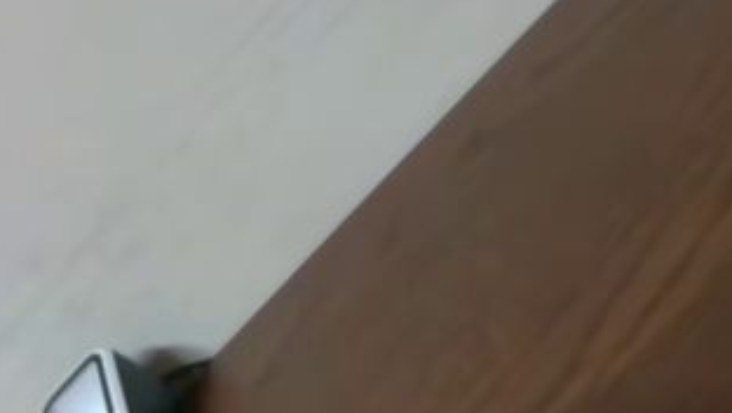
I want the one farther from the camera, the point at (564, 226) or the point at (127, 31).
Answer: the point at (127, 31)
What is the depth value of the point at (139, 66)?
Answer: approx. 56.3 cm
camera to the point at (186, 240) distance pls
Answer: approx. 61.0 cm
